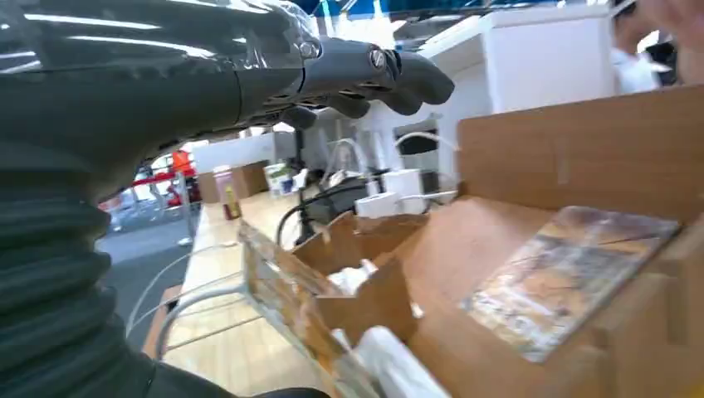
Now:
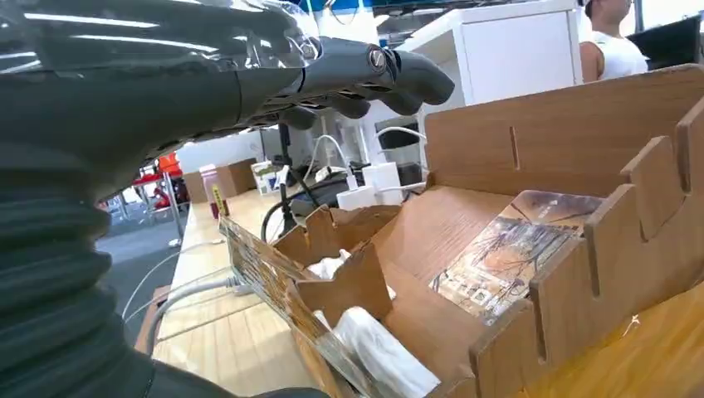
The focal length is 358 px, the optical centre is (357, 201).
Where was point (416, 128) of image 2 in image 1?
[438, 134]
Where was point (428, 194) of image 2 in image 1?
[458, 205]
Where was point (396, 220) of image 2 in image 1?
[423, 232]
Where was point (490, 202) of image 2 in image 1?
[528, 217]
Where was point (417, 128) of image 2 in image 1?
[438, 133]
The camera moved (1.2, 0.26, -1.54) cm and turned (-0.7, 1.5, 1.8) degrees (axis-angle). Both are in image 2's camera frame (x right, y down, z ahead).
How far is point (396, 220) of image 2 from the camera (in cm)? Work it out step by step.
In image 1: (423, 232)
Lens distortion: small
With the camera's turn undone = (423, 232) rotated by (0.7, -1.5, -1.8) degrees = (414, 226)
Shift in x = 414 - 396 = 18 px
Pixels from centre = 414 - 357 = 57 px
Depth = (focal length * move right - pixels from centre * move ahead) / shift = (358 * 1.2 - 57 * (-1.54)) / 18 = (429.6 - (-87.78)) / 18 = 517.38 / 18 = 28.7 cm
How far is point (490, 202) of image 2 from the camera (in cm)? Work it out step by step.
In image 1: (528, 217)
Lens distortion: small
With the camera's turn undone = (528, 217) rotated by (0.7, -1.5, -1.8) degrees = (517, 207)
Shift in x = 517 - 490 = 27 px
Pixels from centre = 517 - 357 = 160 px
Depth = (focal length * move right - pixels from centre * move ahead) / shift = (358 * 1.2 - 160 * (-1.54)) / 27 = (429.6 - (-246.4)) / 27 = 676 / 27 = 25.0 cm
